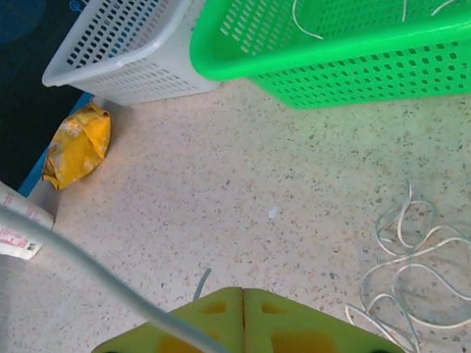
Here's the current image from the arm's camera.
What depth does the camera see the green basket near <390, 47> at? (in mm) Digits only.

199

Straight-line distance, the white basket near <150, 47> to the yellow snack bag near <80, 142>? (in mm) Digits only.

210

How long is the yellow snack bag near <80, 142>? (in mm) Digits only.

110

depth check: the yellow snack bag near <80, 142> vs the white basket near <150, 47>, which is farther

yellow snack bag

